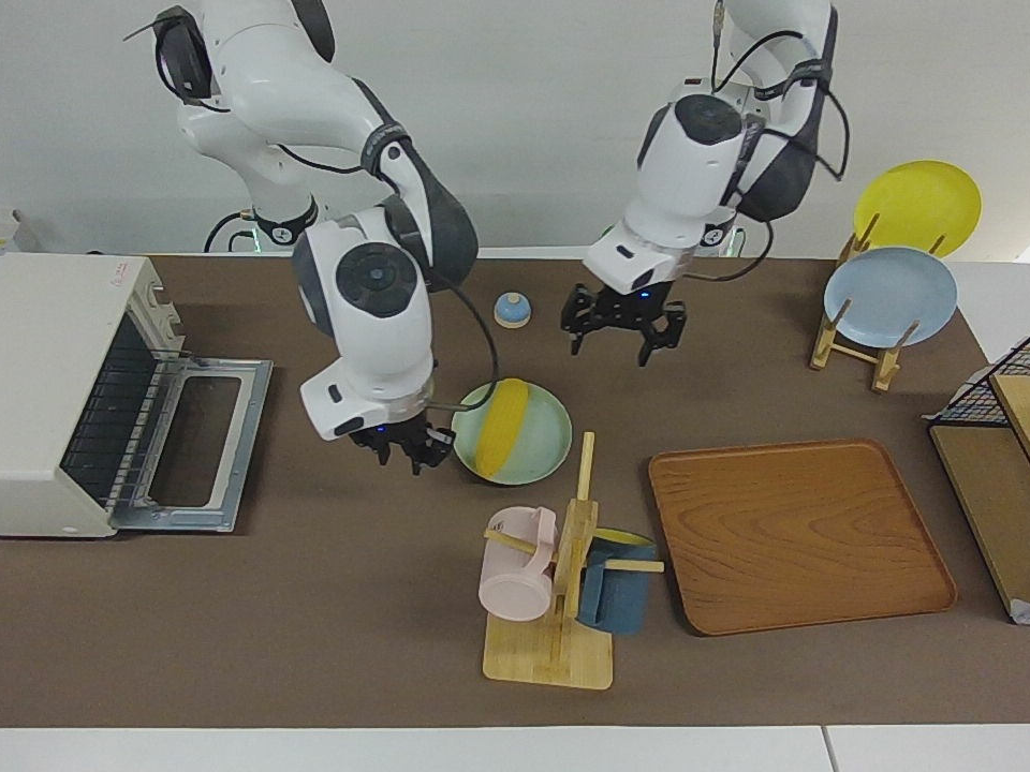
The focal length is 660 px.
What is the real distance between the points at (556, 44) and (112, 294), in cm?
114.6
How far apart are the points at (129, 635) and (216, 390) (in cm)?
37.6
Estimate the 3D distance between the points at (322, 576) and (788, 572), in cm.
63.0
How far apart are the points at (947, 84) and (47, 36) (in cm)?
215.7
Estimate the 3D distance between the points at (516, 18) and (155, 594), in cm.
136.4
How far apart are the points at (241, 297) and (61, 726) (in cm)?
69.0
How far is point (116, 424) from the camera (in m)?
0.989
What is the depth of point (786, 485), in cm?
96.8
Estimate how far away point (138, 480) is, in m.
0.922
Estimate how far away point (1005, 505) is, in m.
0.949
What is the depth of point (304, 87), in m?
0.663
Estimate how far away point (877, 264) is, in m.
1.046
